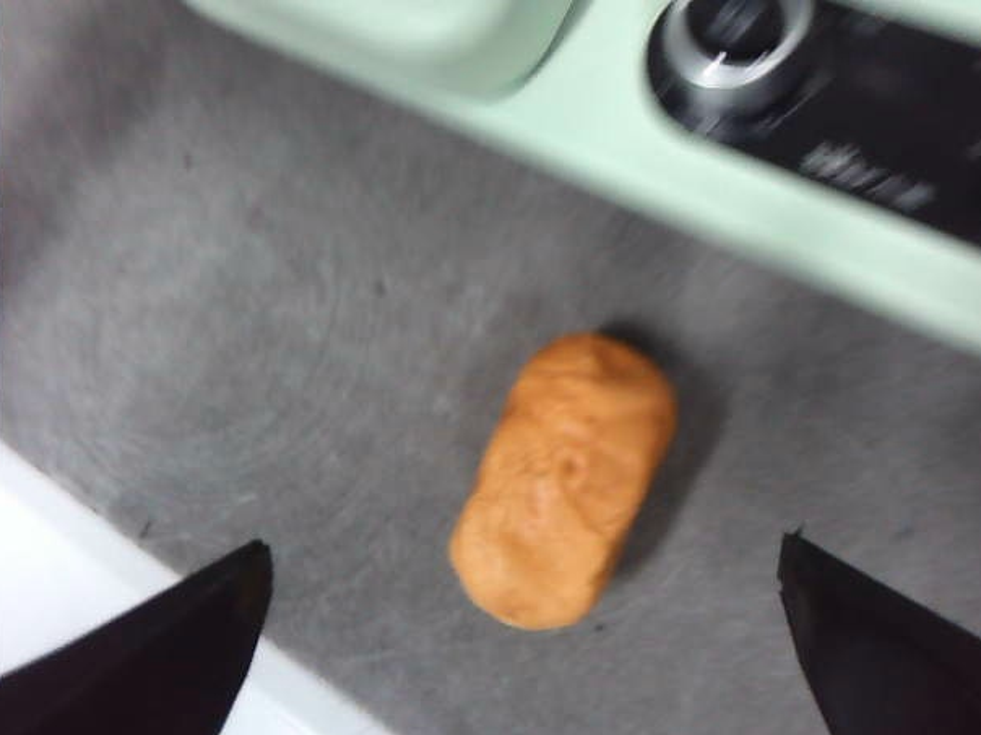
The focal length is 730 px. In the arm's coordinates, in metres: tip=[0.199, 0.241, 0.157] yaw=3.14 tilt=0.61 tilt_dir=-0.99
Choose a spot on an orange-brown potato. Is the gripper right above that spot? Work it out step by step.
Orange-brown potato: pixel (585, 429)
Going straight down, the gripper lands at: (664, 524)
Gap right in the picture: about -0.014 m
Gap up in the picture: about 0.029 m
Picture right, in the arm's axes = (cos(yaw), sin(yaw)) = (cos(3.14), sin(3.14)) = (-1.000, 0.002)
Picture up, in the arm's axes = (-sin(yaw), cos(yaw)) = (-0.002, -1.000)
Move = gap right * picture right + gap up * picture up = -0.014 * (-1.000, 0.002) + 0.029 * (-0.002, -1.000) = (0.014, -0.029) m
Target = tip + move = (0.199, 0.241) + (0.014, -0.029) = (0.213, 0.212) m
Distance to move = sqrt(0.014^2 + (-0.029)^2) = 0.032 m
Lined up (within 0.02 m)? 0.032 >= 0.02, so no
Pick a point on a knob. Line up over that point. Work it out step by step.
Knob: pixel (736, 52)
Going straight down, the gripper lands at: (664, 524)
Gap right in the picture: about 0.032 m
Gap up in the picture: about 0.118 m
Picture right, in the arm's axes = (cos(yaw), sin(yaw)) = (cos(3.14), sin(3.14)) = (-1.000, 0.002)
Picture up, in the arm's axes = (-sin(yaw), cos(yaw)) = (-0.002, -1.000)
Move = gap right * picture right + gap up * picture up = 0.032 * (-1.000, 0.002) + 0.118 * (-0.002, -1.000) = (-0.032, -0.118) m
Target = tip + move = (0.199, 0.241) + (-0.032, -0.118) = (0.167, 0.123) m
Distance to move = sqrt((-0.032)^2 + (-0.118)^2) = 0.122 m
Lined up before the move (within 0.02 m)? 0.122 >= 0.02, so no
